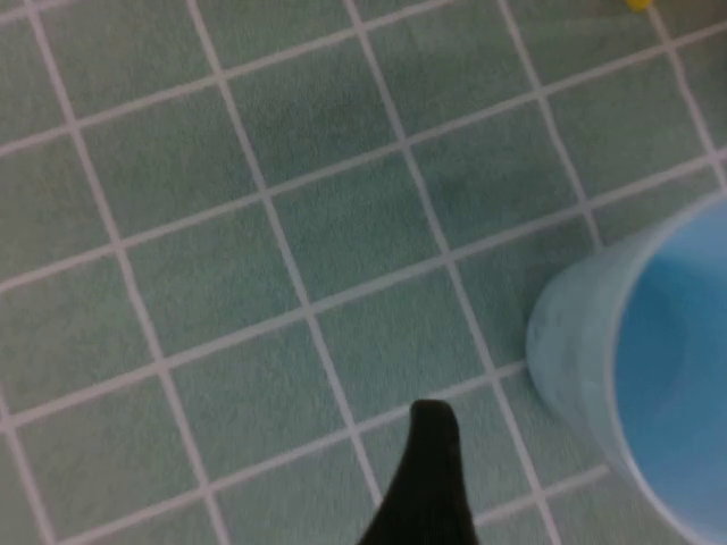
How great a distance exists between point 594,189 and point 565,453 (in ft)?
0.291

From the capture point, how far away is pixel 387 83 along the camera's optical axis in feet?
0.769

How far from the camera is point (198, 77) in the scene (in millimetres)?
230

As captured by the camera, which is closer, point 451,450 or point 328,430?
point 451,450

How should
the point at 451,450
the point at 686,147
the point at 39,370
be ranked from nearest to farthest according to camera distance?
the point at 451,450 → the point at 39,370 → the point at 686,147

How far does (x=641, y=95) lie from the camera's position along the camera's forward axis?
0.790 ft

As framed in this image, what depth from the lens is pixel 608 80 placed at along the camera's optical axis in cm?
24.0

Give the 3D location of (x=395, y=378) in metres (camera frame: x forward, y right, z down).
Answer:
(0.223, 0.010, 0.032)

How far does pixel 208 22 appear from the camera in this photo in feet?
0.763

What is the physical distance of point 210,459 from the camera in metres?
0.215

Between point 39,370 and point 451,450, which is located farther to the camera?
point 39,370

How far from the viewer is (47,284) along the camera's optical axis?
0.714ft

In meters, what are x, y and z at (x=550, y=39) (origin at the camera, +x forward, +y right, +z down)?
(0.241, 0.064, -0.083)

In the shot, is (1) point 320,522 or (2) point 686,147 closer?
(1) point 320,522

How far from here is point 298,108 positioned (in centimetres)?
23.1

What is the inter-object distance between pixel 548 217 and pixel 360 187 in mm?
64

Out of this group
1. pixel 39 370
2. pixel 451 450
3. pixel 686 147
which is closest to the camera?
pixel 451 450

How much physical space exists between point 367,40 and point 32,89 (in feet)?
0.363

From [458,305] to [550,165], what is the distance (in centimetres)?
5.8

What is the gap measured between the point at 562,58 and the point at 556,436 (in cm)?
12.8

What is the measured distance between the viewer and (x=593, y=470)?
0.225 meters

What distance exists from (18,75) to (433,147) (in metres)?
0.137

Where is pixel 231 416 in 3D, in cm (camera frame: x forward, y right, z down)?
(21.7, -4.2, 4.3)
